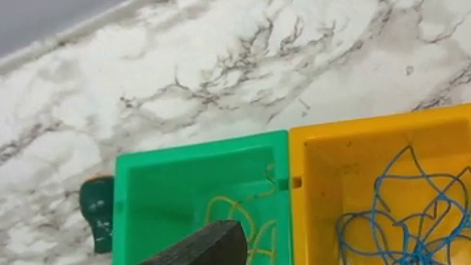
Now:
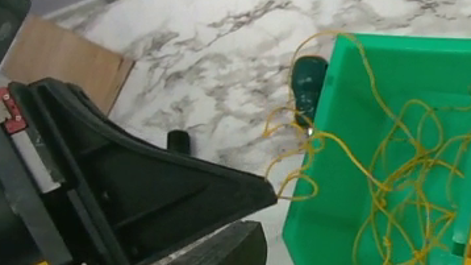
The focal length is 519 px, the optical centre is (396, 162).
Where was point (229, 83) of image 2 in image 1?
[8, 225]
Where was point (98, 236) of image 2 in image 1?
moved
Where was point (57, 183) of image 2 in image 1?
moved
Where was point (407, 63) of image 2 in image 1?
[197, 168]
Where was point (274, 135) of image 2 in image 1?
out of view
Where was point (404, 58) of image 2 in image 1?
[192, 165]
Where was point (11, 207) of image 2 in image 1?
moved
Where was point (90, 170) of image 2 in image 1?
out of view
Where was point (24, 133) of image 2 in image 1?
out of view
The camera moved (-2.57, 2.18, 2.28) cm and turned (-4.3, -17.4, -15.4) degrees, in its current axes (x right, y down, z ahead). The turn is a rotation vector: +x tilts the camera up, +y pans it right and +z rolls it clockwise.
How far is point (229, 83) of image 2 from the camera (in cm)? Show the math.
In image 1: (8, 225)
Lens distortion: too large to triangulate
Estimated depth ~ 49.4 cm
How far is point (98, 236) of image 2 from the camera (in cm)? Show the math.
In image 1: it moved, so can't triangulate
Estimated depth ~ 23.4 cm
